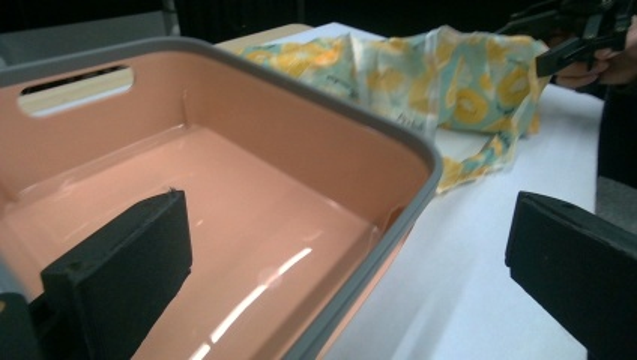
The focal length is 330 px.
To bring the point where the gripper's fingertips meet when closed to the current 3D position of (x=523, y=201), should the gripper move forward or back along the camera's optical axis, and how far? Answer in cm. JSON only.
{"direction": "back", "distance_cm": 3.5}

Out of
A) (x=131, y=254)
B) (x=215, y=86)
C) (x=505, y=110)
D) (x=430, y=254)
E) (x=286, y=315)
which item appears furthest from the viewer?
(x=505, y=110)

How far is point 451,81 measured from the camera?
1.170ft

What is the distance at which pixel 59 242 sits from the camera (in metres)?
0.220

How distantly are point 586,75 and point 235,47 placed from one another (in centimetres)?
50.4

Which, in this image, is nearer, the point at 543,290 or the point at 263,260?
the point at 543,290

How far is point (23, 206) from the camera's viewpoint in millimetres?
239

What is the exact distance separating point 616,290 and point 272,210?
21.8 cm

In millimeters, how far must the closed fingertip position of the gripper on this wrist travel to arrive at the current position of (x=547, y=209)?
58

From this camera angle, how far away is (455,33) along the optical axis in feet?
1.097

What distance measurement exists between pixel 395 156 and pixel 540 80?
0.798ft

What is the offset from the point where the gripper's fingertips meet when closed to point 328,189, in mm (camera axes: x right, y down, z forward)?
(-2, 0, 152)

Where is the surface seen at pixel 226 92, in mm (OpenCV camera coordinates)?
(-83, -79, 291)

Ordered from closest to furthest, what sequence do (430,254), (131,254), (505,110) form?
(131,254) → (430,254) → (505,110)

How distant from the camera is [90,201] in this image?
249 millimetres

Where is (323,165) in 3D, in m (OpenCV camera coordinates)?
(0.004, -0.011, 0.257)

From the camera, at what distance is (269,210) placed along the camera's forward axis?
259 millimetres

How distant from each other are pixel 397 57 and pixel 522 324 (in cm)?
26.0

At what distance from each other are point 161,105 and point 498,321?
32.5 cm

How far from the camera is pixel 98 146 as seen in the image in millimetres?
278

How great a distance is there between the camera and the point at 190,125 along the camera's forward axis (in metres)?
0.331

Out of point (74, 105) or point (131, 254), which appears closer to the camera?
point (131, 254)

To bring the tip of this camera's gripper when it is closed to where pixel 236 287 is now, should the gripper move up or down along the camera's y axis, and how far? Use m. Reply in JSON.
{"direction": "down", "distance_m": 0.061}

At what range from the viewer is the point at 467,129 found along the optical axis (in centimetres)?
38.4

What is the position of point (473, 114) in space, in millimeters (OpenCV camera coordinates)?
(176, -75, 369)

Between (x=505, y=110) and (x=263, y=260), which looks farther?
(x=505, y=110)

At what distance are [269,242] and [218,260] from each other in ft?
0.122
